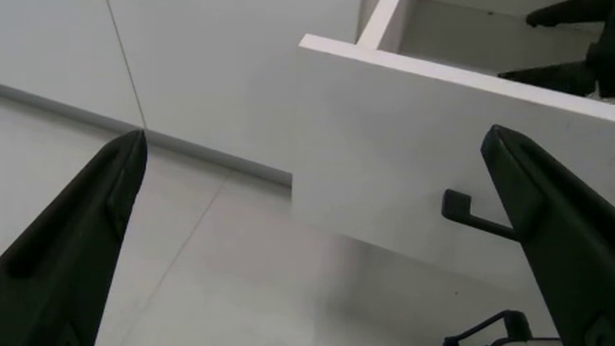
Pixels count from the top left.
What's the camera's distance to the point at (393, 139)? A rough figure will do. Write numbers in words.
thirteen inches

Determine whether the point at (182, 46) or the point at (307, 64) is closer to the camera.
the point at (307, 64)

Please tell me the depth of the point at (108, 187) as seen from the camera. A rough figure will do. Write numbers in words.
four inches

Now determine: the point at (402, 335) or the point at (484, 218), which is farther from the camera?
the point at (402, 335)

How far away does the point at (150, 327) sit from the point where this was shot? A rough figure will do. Write numbers in words.
twenty-eight inches

how far between the point at (307, 64) and the point at (402, 335)
A rough figure will do. Write numbers in words.
twenty-two inches

